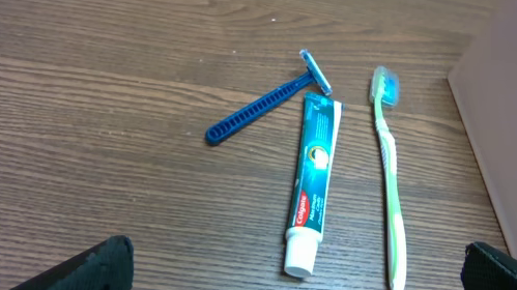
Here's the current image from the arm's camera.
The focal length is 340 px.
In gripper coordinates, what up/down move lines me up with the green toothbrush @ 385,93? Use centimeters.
down: 2.5 cm
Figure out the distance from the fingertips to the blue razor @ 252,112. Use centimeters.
17.4 cm
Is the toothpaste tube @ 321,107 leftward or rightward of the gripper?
right
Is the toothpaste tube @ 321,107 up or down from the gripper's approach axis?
down
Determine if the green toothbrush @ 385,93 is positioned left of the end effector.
no
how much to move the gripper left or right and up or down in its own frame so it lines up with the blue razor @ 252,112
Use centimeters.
left: 3.8 cm; down: 2.5 cm
